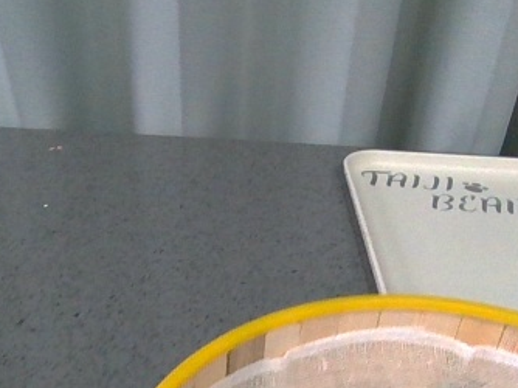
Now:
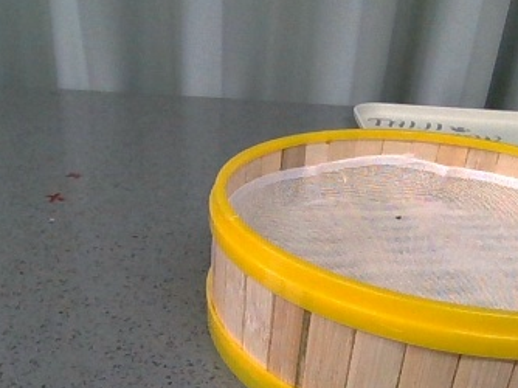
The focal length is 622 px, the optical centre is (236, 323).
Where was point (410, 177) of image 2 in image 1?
[417, 360]
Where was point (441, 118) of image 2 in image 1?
[452, 170]
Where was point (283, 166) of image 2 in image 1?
[230, 370]
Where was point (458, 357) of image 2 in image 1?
out of view
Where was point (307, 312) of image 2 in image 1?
out of view
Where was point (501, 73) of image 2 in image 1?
out of view
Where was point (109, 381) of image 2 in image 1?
out of view
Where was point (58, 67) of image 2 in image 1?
out of view
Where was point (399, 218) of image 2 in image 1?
out of view
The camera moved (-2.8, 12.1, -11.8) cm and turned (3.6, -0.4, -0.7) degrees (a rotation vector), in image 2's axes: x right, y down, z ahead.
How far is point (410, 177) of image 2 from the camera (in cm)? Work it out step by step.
In image 1: (417, 360)
Lens distortion: small
Without the rotation = (417, 360) rotated by (-3.6, 0.4, 0.7) degrees = (422, 402)
Shift in y = 402 - 177 = 225 px
Pixels from centre = 402 - 323 = 79 px
Depth = (focal length * move down - pixels from centre * move ahead) / shift = (622 * 12.1 - 79 * (-11.8)) / 225 = (7526.2 - (-932.2)) / 225 = 8458.4 / 225 = 37.6 cm
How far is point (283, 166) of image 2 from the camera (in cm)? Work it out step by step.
In image 1: (230, 370)
Lens distortion: small
Without the rotation = (230, 370) rotated by (-3.6, 0.4, 0.7) degrees = (234, 409)
Shift in y = 409 - 166 = 243 px
Pixels from centre = 409 - 323 = 86 px
Depth = (focal length * move down - pixels from centre * move ahead) / shift = (622 * 12.1 - 86 * (-11.8)) / 243 = (7526.2 - (-1014.8)) / 243 = 8541 / 243 = 35.1 cm
